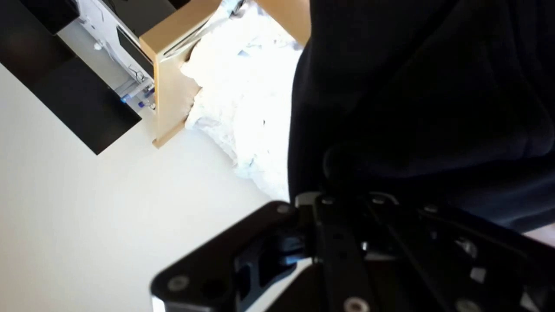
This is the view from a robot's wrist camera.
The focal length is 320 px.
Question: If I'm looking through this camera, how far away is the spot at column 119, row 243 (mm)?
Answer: 2076 mm

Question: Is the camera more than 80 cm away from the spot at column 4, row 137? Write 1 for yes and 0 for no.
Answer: 1

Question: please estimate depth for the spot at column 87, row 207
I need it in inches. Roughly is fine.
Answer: 80 in

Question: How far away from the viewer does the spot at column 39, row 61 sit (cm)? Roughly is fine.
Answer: 207 cm

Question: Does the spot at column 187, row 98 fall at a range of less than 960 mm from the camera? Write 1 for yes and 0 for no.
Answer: 0

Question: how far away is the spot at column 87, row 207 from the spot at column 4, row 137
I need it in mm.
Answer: 635 mm

